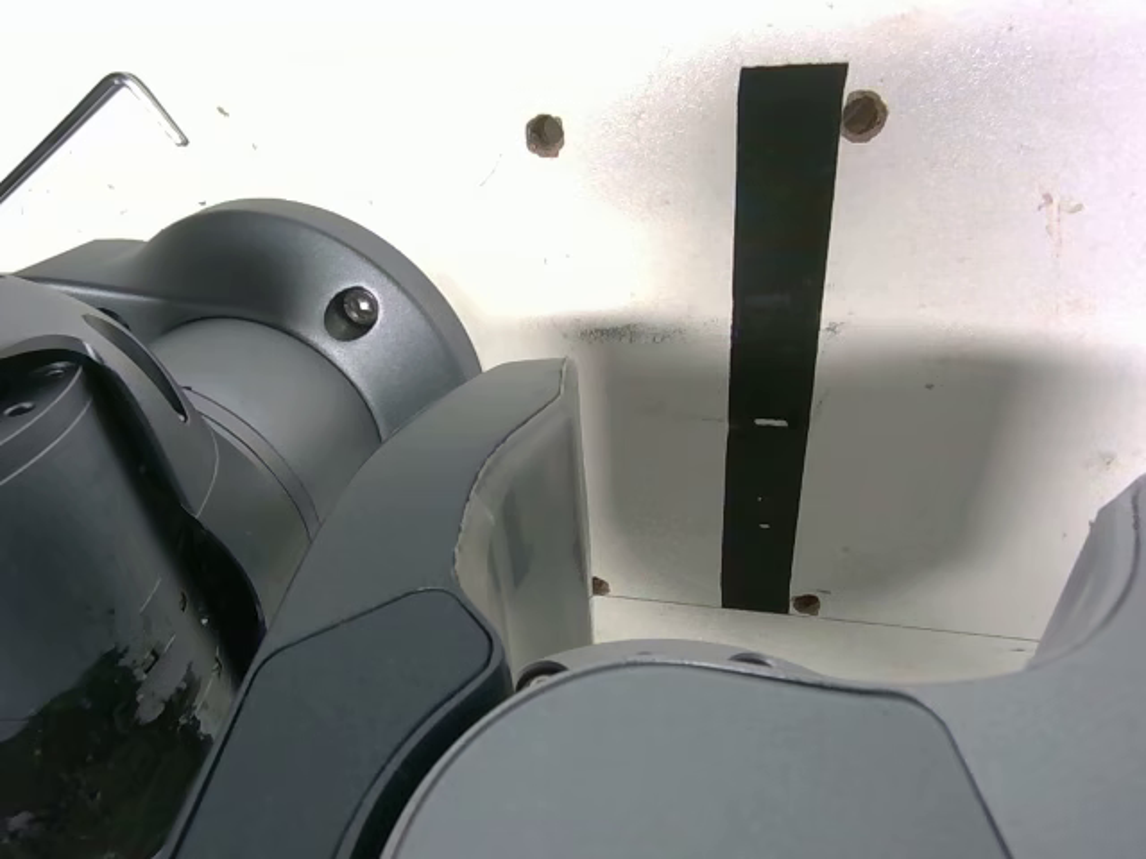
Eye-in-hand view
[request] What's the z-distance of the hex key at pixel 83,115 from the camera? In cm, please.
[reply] 16.9 cm
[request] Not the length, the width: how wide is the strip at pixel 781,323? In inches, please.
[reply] 0.8 in
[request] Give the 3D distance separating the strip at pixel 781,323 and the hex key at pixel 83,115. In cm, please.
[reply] 17.6 cm
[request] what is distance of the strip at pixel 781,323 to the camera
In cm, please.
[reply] 16.2 cm
